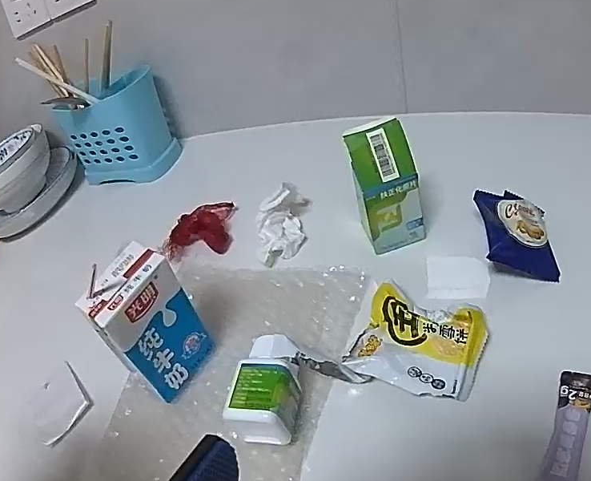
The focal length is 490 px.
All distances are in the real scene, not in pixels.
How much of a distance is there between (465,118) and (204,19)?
1.133 feet

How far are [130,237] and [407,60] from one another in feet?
1.239

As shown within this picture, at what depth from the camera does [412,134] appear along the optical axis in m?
0.562

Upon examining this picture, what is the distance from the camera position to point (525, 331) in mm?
337

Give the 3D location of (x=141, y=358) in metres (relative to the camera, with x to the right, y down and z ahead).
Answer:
(-0.114, 0.079, 0.336)

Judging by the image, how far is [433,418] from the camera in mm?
309

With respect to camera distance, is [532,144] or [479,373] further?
[532,144]

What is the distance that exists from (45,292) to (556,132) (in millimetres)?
631

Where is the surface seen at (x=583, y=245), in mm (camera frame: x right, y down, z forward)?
(248, 0, 378)

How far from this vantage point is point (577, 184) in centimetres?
43.6

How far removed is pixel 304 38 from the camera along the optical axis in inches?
21.92

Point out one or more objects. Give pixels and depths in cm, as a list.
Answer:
- purple sachet [567,443]: 26.1 cm

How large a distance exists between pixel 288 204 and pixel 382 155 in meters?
0.128

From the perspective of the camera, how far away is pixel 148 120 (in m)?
0.609

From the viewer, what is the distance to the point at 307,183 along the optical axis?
540 millimetres

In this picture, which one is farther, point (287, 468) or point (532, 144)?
point (532, 144)

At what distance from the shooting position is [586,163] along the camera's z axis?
1.500ft

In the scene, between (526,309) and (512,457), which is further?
(526,309)
